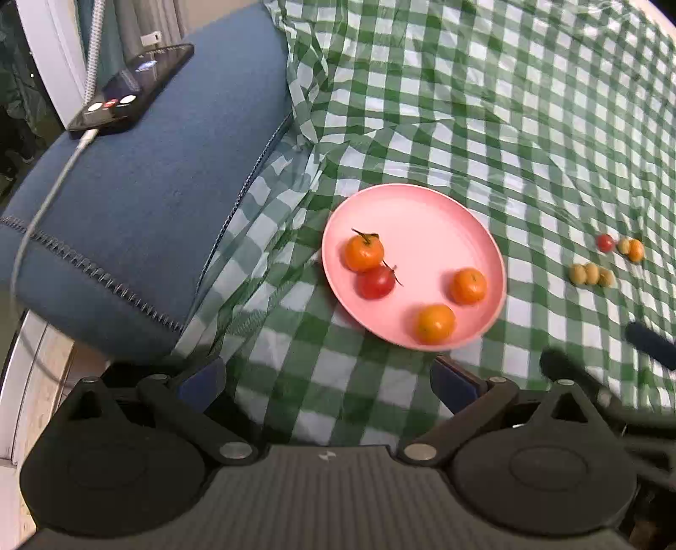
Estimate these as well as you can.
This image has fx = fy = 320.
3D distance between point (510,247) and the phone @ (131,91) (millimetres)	448
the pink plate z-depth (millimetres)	343
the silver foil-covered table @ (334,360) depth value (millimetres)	Not in frame.
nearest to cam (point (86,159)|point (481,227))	point (86,159)
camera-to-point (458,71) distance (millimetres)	436
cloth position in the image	(507,106)
